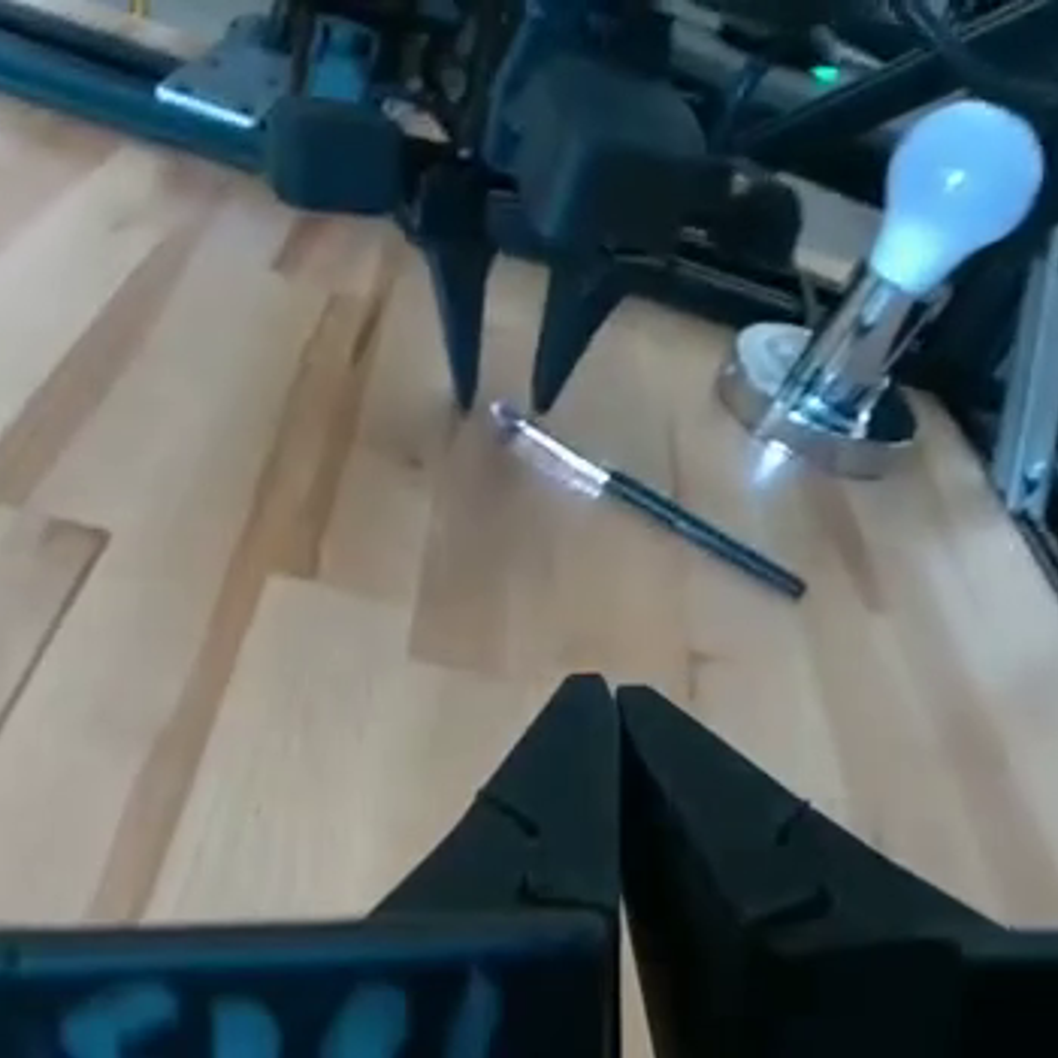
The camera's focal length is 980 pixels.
### the light bulb at (965, 164) broader than 3 centimeters
Return a boolean.
True

### distance from camera to the light bulb at (965, 164) (cm)?
38.2

